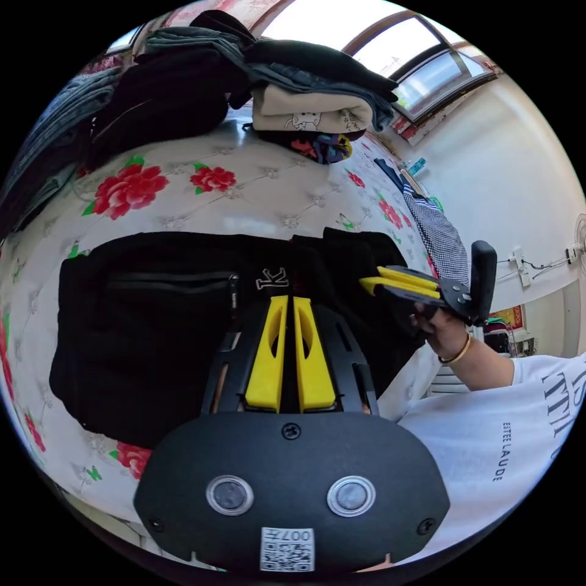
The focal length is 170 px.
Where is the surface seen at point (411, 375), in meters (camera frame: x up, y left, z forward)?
(-0.253, -0.379, 0.447)

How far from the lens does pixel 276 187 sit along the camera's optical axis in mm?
406

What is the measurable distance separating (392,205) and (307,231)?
0.74 metres

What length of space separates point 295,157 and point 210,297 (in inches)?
22.83

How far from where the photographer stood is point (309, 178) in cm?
48.7

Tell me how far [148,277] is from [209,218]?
0.576ft

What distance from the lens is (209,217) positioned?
0.30 meters

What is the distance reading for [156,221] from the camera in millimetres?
247

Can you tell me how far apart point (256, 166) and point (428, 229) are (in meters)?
1.14

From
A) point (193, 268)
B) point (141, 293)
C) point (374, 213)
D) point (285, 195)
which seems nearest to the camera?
point (141, 293)

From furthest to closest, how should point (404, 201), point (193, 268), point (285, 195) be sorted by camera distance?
1. point (404, 201)
2. point (285, 195)
3. point (193, 268)

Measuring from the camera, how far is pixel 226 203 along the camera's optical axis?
0.33 metres

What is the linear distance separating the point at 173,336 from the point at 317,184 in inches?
22.44

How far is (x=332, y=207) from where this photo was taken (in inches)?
19.33

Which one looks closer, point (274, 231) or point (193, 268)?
point (193, 268)

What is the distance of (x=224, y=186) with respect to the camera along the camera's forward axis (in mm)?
335

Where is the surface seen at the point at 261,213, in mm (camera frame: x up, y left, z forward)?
(191, 76, 359)

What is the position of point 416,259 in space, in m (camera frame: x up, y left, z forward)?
(0.192, -0.609, 0.722)

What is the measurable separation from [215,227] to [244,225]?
6.0 cm

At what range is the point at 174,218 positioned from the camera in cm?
26.6

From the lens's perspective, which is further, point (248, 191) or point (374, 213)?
point (374, 213)

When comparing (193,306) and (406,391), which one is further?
(406,391)

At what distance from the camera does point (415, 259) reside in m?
0.71
